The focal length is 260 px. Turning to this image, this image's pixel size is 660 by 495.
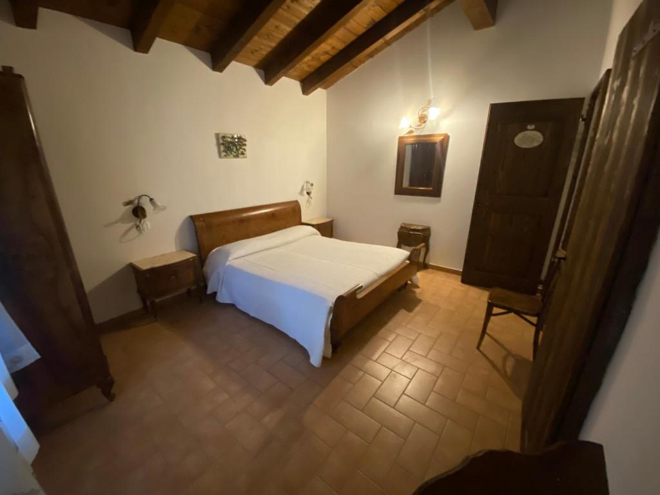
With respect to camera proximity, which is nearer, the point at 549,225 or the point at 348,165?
the point at 549,225

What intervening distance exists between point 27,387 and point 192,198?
193cm

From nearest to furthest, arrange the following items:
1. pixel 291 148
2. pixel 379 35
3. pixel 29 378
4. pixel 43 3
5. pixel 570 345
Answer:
pixel 570 345
pixel 29 378
pixel 43 3
pixel 379 35
pixel 291 148

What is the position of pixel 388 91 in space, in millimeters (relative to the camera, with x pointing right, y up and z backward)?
(808, 2142, -3545)

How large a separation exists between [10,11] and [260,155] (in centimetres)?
208

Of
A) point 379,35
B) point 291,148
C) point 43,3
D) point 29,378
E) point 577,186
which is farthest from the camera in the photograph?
point 291,148

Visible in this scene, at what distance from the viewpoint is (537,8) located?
8.33ft

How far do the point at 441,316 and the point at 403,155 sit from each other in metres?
2.23

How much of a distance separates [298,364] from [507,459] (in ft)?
5.32

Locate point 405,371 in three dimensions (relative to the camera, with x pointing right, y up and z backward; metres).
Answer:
(0.56, -0.92, -1.91)

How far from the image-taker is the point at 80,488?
124cm

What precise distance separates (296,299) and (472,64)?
3.26 meters

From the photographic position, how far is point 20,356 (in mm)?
1250

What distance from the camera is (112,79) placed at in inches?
85.4

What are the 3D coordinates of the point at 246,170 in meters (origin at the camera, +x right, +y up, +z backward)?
(-1.05, 0.97, -3.26)

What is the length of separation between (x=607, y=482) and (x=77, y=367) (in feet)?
7.69

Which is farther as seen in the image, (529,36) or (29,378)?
(529,36)

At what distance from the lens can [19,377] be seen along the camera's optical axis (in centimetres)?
135

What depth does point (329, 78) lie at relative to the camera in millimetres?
3674

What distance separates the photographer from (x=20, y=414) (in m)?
1.29

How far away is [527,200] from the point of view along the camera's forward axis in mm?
2736

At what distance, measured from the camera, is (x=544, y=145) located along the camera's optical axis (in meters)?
2.57

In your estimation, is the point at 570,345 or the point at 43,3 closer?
the point at 570,345
